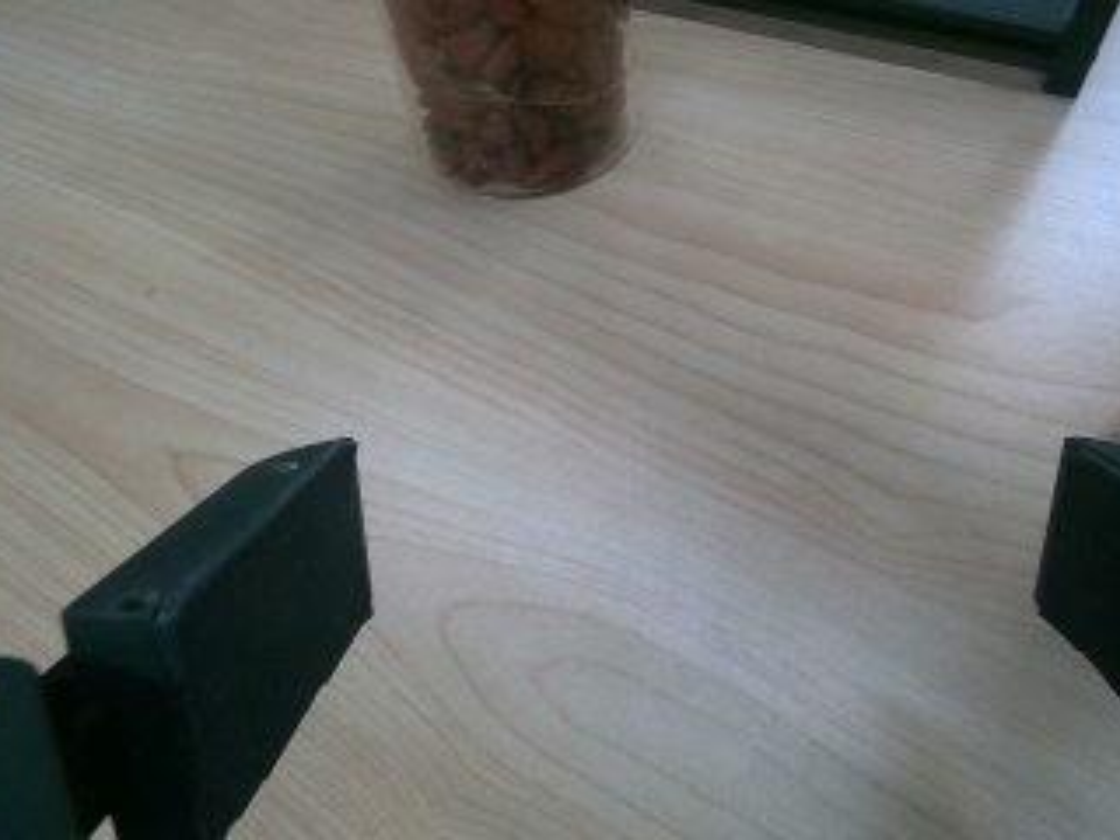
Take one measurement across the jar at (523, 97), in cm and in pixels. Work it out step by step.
Physical size ≈ 5.6 cm
Opposite edges: (411, 97), (624, 97)
Size in pixels = 624 − 411 = 213 px
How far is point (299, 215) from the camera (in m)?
0.215
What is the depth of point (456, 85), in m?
0.186
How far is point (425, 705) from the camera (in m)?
0.132
